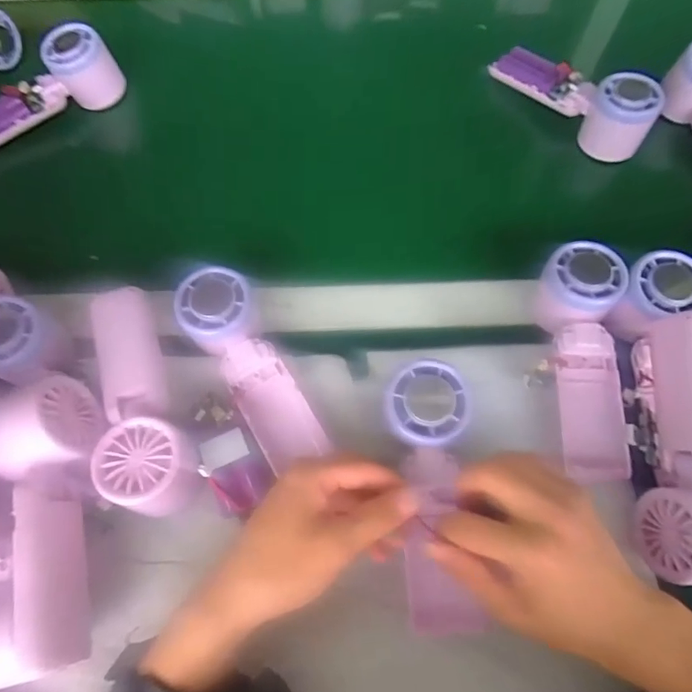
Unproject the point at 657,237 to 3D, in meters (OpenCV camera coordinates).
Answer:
(0.291, -0.101, 0.464)

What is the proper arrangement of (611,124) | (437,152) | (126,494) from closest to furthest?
(126,494) → (611,124) → (437,152)

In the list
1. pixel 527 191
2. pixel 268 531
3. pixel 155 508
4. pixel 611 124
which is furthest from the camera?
pixel 527 191

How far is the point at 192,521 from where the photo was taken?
34.2 centimetres

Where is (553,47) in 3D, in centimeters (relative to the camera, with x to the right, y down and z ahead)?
(26.9, -38.7, 64.4)

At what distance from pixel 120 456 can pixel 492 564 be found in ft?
0.738

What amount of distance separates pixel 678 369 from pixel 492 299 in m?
0.135

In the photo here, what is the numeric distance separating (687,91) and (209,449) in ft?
1.724

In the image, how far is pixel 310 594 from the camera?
25.4 centimetres

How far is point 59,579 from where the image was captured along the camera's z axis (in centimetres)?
28.1

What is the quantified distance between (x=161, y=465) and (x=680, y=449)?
325 millimetres

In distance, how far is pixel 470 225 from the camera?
562 mm

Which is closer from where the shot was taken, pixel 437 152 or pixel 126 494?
pixel 126 494

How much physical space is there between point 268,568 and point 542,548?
14.2cm

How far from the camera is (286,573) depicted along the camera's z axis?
255 millimetres

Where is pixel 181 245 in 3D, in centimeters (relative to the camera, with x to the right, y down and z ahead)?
(-20.7, -12.6, 62.8)

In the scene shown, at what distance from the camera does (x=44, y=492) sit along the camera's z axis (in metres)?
0.294

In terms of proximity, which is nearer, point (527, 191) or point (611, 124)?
point (611, 124)

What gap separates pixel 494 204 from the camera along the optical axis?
540mm

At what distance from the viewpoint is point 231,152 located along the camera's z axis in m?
0.610

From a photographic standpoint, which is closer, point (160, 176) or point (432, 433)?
point (432, 433)

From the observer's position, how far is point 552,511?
0.862ft

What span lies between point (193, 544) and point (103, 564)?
0.184 feet
